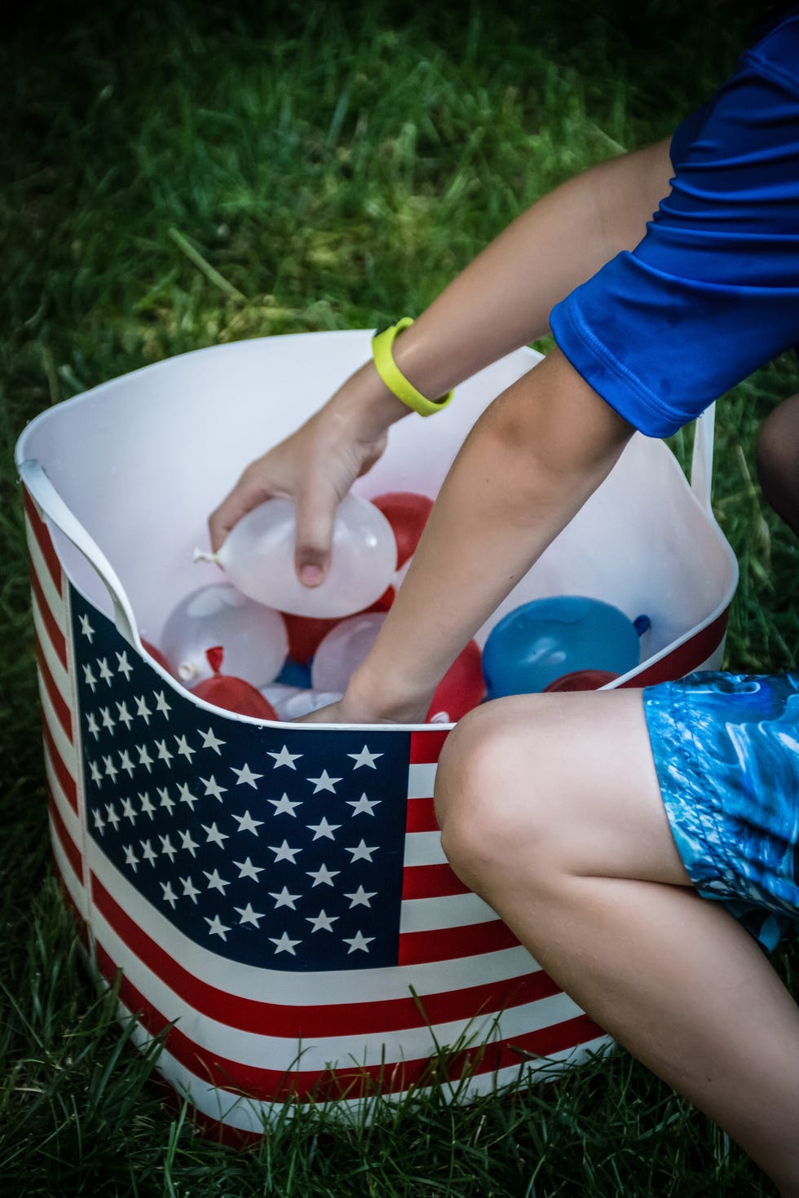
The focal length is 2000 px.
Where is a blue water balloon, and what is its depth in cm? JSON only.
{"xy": [558, 644], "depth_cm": 114.8}
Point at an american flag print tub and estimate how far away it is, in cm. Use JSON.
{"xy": [298, 816], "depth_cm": 96.5}
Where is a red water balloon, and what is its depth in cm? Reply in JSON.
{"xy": [231, 691], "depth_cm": 114.8}
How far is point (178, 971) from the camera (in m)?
1.04
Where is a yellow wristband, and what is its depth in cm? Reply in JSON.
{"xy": [397, 374], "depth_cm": 113.2}
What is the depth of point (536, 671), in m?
1.15
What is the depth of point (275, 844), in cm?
97.1
